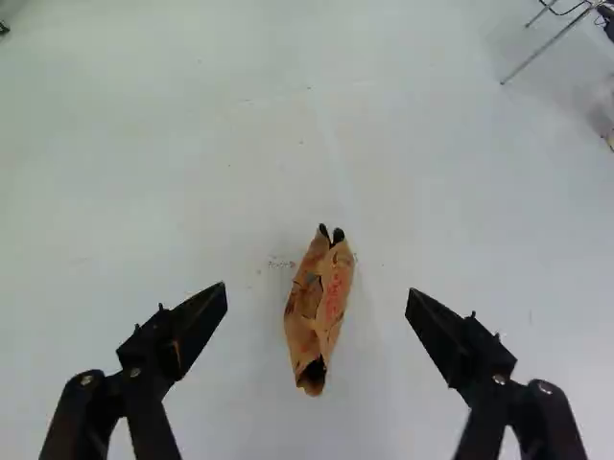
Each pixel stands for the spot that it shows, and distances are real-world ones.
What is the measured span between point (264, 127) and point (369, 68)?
1.953 feet

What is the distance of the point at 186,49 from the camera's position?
3.672 ft

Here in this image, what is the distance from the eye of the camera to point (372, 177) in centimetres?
95.1

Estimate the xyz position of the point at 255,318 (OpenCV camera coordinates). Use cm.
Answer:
(-21.2, 28.4, 80.9)

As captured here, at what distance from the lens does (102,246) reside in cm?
86.5

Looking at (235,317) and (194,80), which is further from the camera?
(194,80)

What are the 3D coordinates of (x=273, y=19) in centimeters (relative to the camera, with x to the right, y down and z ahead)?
(-21.7, -114.0, 117.3)

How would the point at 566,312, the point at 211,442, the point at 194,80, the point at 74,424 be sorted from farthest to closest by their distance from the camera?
the point at 194,80
the point at 566,312
the point at 211,442
the point at 74,424

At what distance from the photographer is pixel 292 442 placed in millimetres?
713

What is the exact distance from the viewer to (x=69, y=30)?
115.9 centimetres

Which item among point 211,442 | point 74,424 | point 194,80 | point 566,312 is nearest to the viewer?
point 74,424

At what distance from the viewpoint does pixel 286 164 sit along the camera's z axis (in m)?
0.96

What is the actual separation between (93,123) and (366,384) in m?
1.56

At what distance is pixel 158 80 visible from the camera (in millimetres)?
1070

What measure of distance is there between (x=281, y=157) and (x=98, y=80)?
1.00m

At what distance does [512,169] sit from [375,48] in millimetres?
864

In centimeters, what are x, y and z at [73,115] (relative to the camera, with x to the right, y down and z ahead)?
(-111.1, -56.5, 101.4)

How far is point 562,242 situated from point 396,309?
73.4 centimetres

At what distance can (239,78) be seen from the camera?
1.07m

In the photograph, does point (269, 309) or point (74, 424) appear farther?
point (269, 309)

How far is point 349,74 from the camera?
1.08 meters

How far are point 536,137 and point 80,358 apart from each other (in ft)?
6.65

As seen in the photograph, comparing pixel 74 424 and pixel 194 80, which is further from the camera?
pixel 194 80
